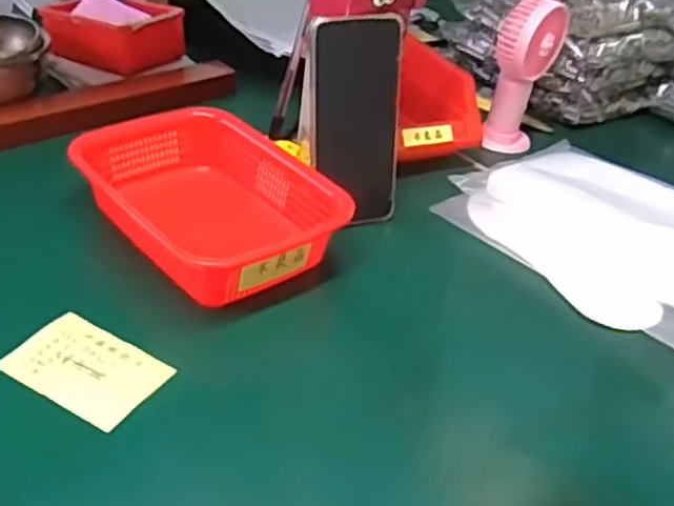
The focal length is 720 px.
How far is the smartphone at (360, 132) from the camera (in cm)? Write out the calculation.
Edges: (362, 17), (355, 223)
Physical size across the line of sight ≈ 16.8 cm
Size in the image = √((362 - 355)² + (223 - 17)²) = 206 px
Depth = focal length × physical size / size in the image = 720 × 16.8 / 206 = 58.7 cm
